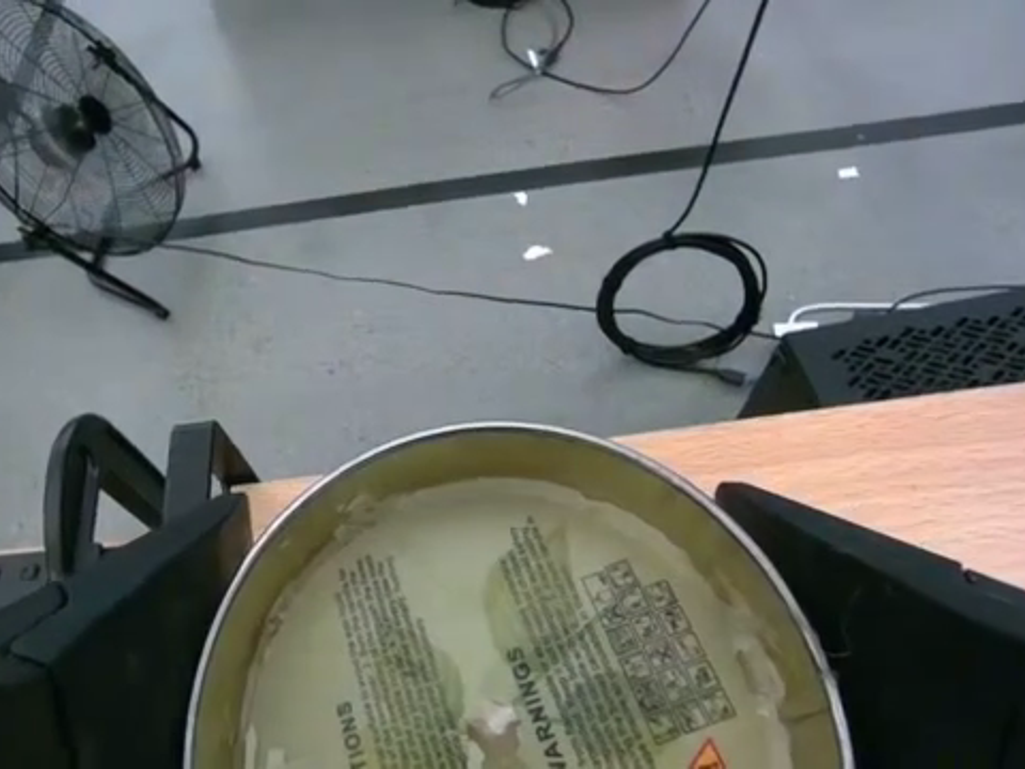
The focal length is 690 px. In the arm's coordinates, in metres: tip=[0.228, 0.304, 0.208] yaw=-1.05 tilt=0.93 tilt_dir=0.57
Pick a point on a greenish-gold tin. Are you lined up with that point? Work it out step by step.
Greenish-gold tin: pixel (505, 609)
Going straight down, the gripper lands at: (477, 512)
Offset right in the image ≈ 0.004 m
Offset up in the image ≈ -0.016 m
Image right, in the arm's axes = (cos(yaw), sin(yaw)) = (cos(-1.05), sin(-1.05)) = (0.498, -0.867)
Image up, in the arm's axes = (-sin(yaw), cos(yaw)) = (0.867, 0.498)
Move = offset right × image right + offset up × image up = 0.004 × (0.498, -0.867) + (-0.016) × (0.867, 0.498) = (-0.012, -0.011) m
Target = tip + move = (0.228, 0.304) + (-0.012, -0.011) = (0.216, 0.293) m
Distance to move = √((-0.012)² + (-0.011)²) = 0.016 m
Lined up (within 0.02 m)? 0.016 < 0.02, so yes
